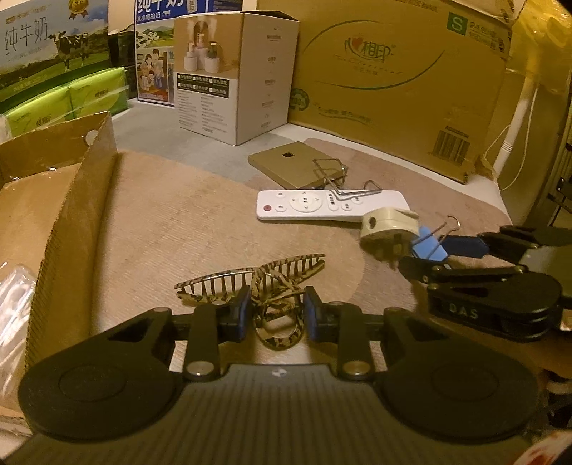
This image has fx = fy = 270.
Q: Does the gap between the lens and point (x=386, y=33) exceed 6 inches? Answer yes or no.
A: Yes
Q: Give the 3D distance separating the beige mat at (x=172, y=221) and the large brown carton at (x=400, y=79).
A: 13.8 inches
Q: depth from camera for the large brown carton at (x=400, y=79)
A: 12.3 inches
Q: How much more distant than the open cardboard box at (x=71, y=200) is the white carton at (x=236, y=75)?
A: 5.5 inches
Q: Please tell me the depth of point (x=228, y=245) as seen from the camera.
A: 8.3 inches
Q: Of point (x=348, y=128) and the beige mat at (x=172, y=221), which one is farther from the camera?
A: Point (x=348, y=128)
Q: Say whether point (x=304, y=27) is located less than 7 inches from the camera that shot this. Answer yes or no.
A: No
